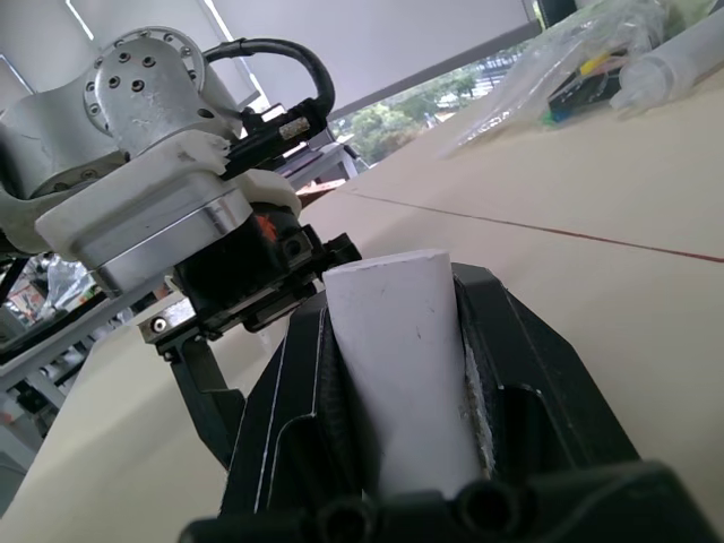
[INFO] camera-to-surface at (473, 355) distance: 7.0 cm.
[INFO] camera-to-white charger seen at (401, 361) distance: 7.2 cm.
[INFO] camera-to-surface at (319, 316) distance: 8.3 cm.
[INFO] camera-to-surface at (86, 380) distance: 48.7 cm.
[INFO] camera-to-surface at (507, 148) distance: 42.1 cm.
[INFO] camera-to-surface at (152, 246) distance: 11.0 cm.
[INFO] camera range to the surface at (608, 234): 21.4 cm.
